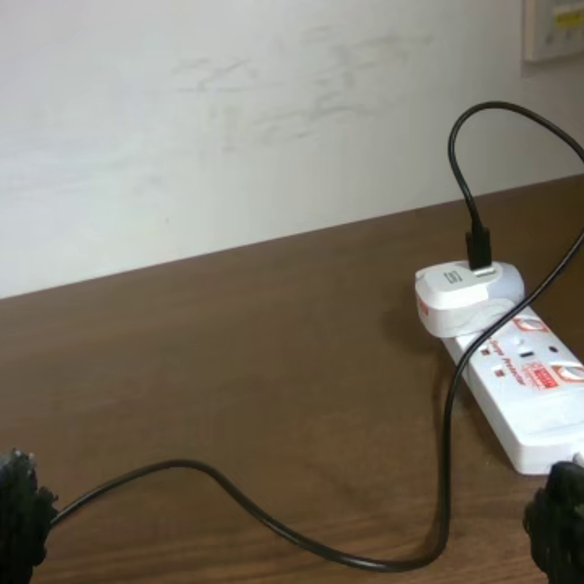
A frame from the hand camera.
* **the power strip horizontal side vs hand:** Right.
